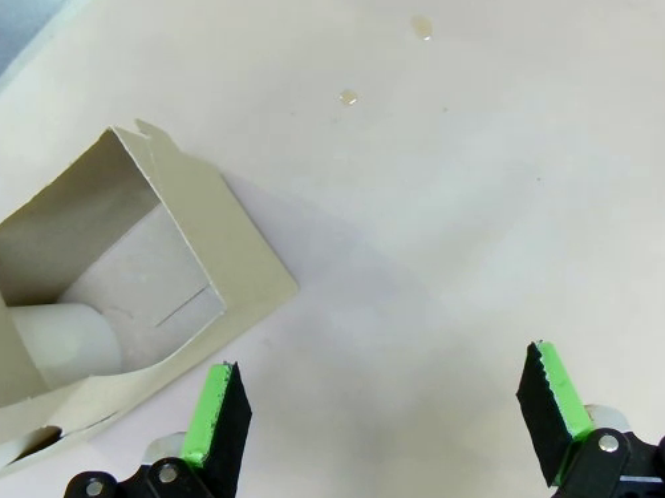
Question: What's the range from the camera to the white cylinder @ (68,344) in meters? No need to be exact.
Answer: around 0.22 meters

